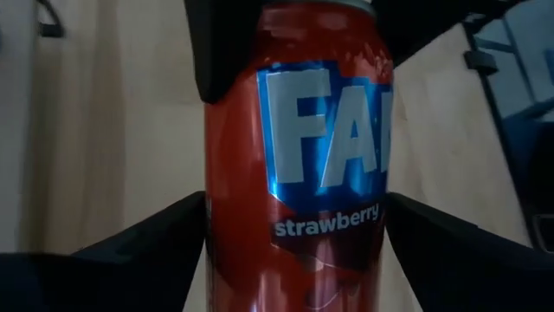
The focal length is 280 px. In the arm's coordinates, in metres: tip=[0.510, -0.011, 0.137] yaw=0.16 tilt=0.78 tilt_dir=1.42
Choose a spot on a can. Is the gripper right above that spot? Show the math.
Can: pixel (298, 156)
Where the gripper would land: (304, 207)
Offset right in the picture: about -0.018 m
Offset up in the picture: about 0.003 m
Picture right, in the arm's axes = (cos(yaw), sin(yaw)) = (cos(0.16), sin(0.16)) = (0.987, 0.159)
Picture up, in the arm's axes = (-sin(yaw), cos(yaw)) = (-0.159, 0.987)
Move = offset right * picture right + offset up * picture up = -0.018 * (0.987, 0.159) + 0.003 * (-0.159, 0.987) = (-0.018, 0.000) m
Target = tip + move = (0.510, -0.011) + (-0.018, 0.000) = (0.492, -0.011) m
Length of the move = sqrt((-0.018)^2 + 0.000^2) = 0.018 m
Lined up (within 0.02 m)? 0.018 < 0.02, so yes
